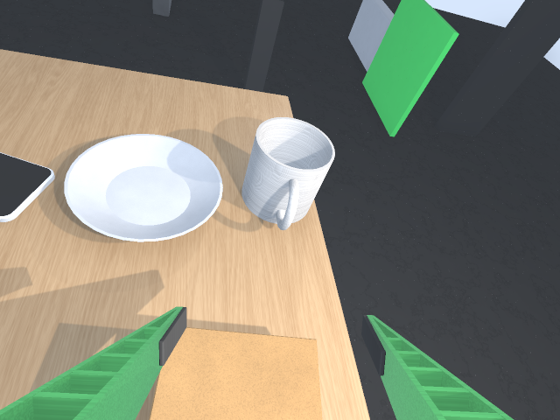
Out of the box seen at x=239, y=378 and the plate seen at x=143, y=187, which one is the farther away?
The plate.
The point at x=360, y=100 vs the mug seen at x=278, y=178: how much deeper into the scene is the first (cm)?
206.1 centimetres.
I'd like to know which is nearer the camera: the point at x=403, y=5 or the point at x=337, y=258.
The point at x=337, y=258.
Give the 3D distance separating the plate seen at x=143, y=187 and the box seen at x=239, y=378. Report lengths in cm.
24.8 centimetres.
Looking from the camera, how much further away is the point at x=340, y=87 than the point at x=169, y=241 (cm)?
211.0 centimetres.
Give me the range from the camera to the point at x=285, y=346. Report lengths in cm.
24.6 centimetres.
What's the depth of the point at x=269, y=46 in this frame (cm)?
172.0 centimetres.
